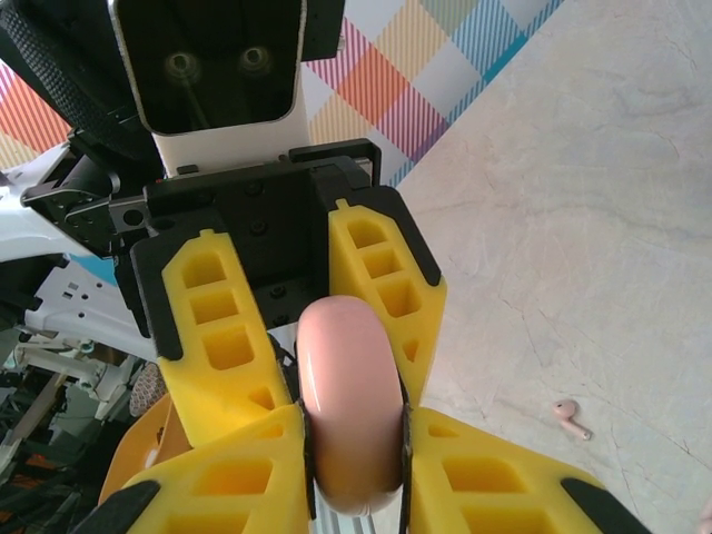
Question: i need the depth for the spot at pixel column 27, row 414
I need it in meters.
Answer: 3.425

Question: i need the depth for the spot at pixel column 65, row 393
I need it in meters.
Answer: 3.509

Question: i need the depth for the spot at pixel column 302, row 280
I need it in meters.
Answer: 0.170

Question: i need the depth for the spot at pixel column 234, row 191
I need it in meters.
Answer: 0.140

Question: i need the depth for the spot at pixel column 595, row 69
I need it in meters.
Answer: 0.496

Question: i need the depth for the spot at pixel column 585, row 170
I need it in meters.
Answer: 0.434

